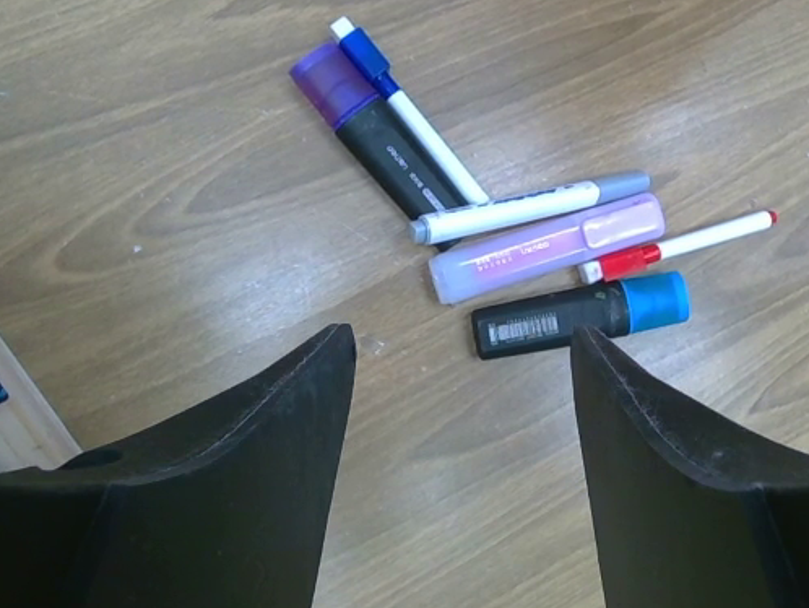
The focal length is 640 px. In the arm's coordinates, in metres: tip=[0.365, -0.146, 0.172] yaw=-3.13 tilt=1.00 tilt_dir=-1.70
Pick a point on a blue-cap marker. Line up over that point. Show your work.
Blue-cap marker: at (363, 52)
Spot straight below the gripper: (405, 333)
Gap right in the image ≈ -0.024 m
Gap up in the image ≈ 0.127 m
Image right, in the arm's axes = (cos(yaw), sin(yaw)) = (cos(-3.13), sin(-3.13)) = (-1.000, -0.012)
Image up, in the arm's axes = (-sin(yaw), cos(yaw)) = (0.012, -1.000)
Move = gap right · image right + gap up · image up = -0.024 · (-1.000, -0.012) + 0.127 · (0.012, -1.000) = (0.026, -0.127) m
Goal = tip + move = (0.365, -0.146) + (0.026, -0.127) = (0.391, -0.273) m
Distance to move = √(0.026² + (-0.127)²) = 0.130 m
Lined up already (within 0.02 m)? 0.130 ≥ 0.02, so no
